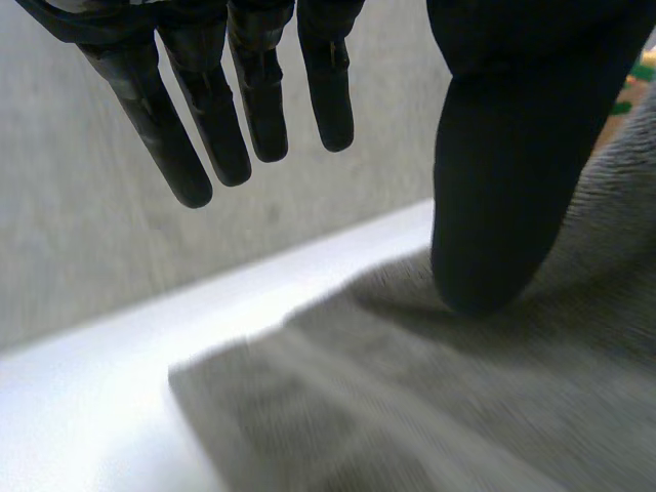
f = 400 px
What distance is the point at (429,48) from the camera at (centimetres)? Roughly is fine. Around 88 cm.
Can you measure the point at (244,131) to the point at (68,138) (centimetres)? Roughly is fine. Around 25 cm.
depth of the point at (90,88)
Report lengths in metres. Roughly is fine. Around 0.53 m.
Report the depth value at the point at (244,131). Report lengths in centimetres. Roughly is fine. Around 66 cm.
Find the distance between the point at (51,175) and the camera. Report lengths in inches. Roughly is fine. Around 20 in.
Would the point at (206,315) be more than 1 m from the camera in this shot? No.
